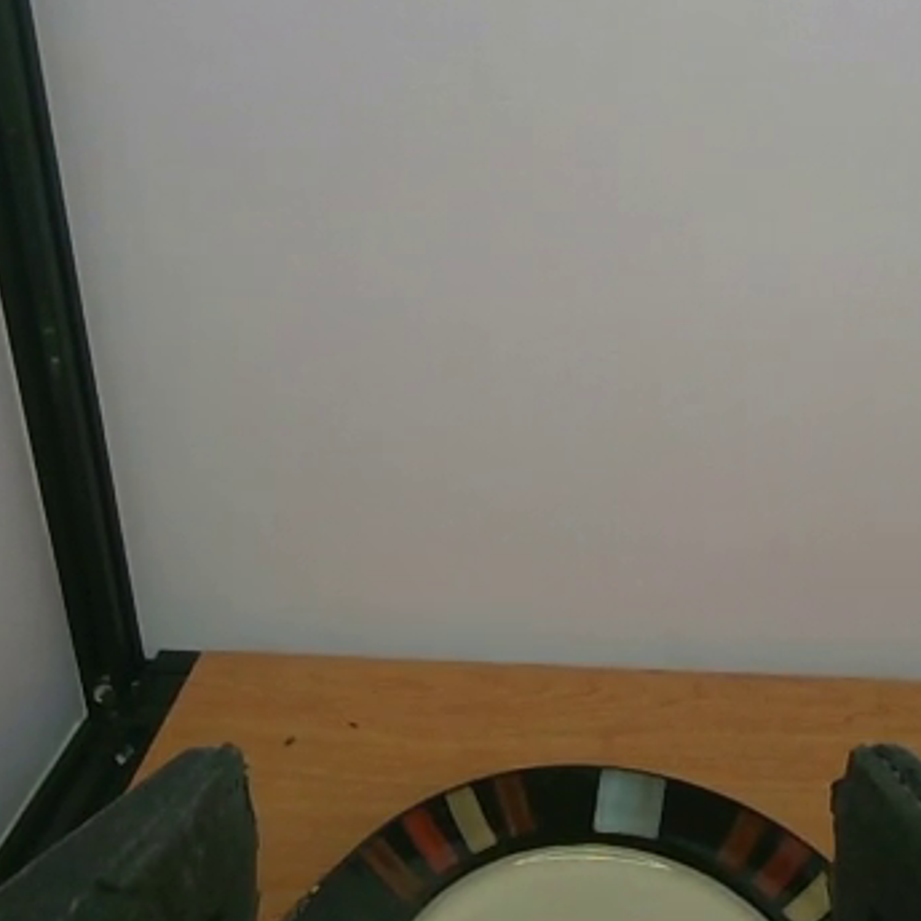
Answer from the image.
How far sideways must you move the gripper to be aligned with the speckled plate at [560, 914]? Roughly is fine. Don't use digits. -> right: one centimetre
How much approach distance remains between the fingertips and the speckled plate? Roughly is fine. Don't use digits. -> twenty-one centimetres
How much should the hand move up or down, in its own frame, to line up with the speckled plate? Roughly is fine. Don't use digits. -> down: twenty-six centimetres
